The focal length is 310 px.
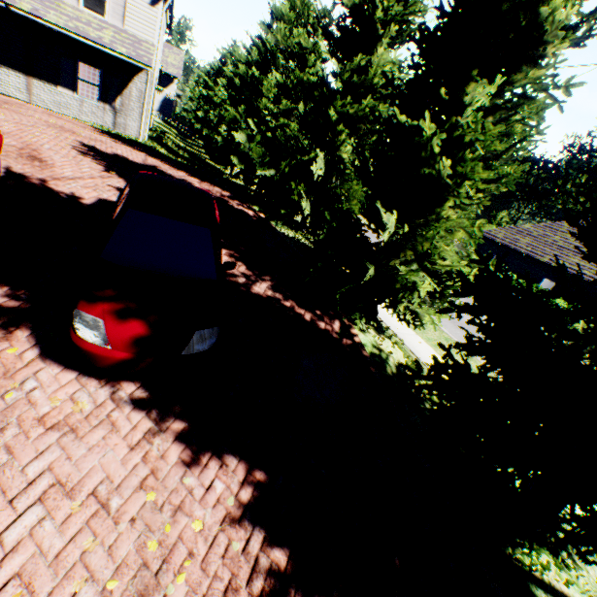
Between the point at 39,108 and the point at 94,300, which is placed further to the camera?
the point at 39,108

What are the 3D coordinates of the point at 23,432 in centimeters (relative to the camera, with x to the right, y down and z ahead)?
(-289, 141, 330)

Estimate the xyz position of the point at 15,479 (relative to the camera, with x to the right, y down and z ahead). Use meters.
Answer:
(-2.70, 1.72, 2.98)

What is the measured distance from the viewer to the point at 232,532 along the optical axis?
10.9 feet

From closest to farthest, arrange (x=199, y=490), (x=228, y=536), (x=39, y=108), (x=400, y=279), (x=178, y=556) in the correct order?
(x=178, y=556) < (x=228, y=536) < (x=199, y=490) < (x=400, y=279) < (x=39, y=108)

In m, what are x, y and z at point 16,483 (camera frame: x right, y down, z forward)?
(-2.66, 1.76, 2.96)

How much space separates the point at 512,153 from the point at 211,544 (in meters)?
8.78

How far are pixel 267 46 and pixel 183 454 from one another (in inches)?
888

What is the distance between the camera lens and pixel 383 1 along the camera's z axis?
9.13 meters

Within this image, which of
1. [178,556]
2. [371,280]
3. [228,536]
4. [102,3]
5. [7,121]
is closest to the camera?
[178,556]

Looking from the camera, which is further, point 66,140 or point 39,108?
point 39,108

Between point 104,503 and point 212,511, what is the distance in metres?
1.07

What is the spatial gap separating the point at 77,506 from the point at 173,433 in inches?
43.4

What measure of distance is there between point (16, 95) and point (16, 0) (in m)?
3.70

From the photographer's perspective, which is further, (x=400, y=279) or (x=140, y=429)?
(x=400, y=279)

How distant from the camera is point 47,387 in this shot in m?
3.73

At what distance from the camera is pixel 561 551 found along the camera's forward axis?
15.7 ft

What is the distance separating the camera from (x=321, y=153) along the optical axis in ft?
35.1

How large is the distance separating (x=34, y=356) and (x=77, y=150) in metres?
8.17

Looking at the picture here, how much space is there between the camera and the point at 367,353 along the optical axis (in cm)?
675

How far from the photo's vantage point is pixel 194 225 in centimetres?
511

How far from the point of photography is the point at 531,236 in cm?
2507

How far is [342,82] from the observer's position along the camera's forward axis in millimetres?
10639
